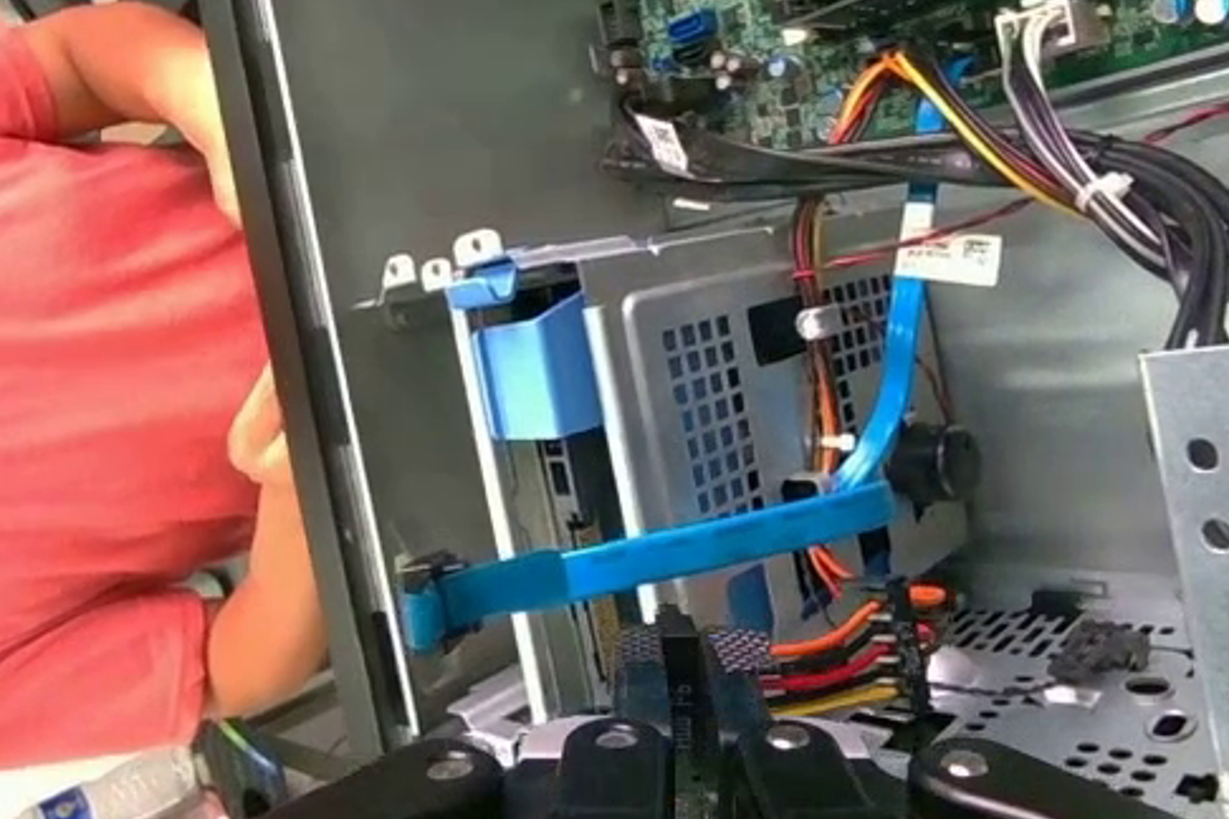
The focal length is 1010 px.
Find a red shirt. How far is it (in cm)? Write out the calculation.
Pixel: (39, 332)
Opposite edges: (41, 72), (41, 759)
Apparent span = 759 - 72 = 687 px
Physical span ≈ 47.2 cm
Distance = focal length × physical span / apparent span = 1010 × 47.2 / 687 = 69.4 cm
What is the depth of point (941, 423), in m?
0.308
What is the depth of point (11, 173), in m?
0.677
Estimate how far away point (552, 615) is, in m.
0.237
